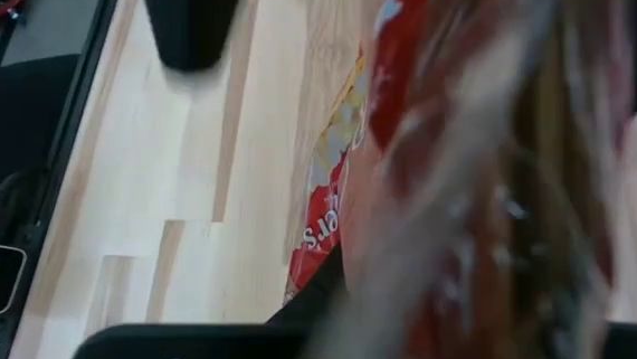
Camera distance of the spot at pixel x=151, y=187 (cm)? The spot at pixel x=151, y=187 sits 25.9 centimetres from the camera.
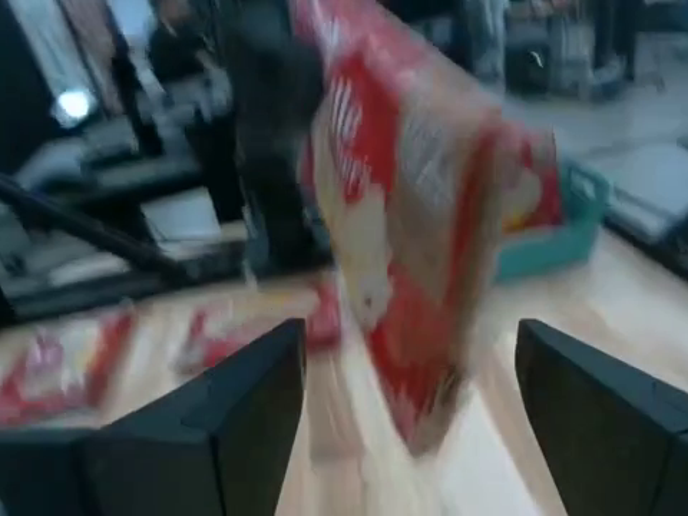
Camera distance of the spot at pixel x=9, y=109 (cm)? The spot at pixel x=9, y=109 sits 326.7 centimetres from the camera.
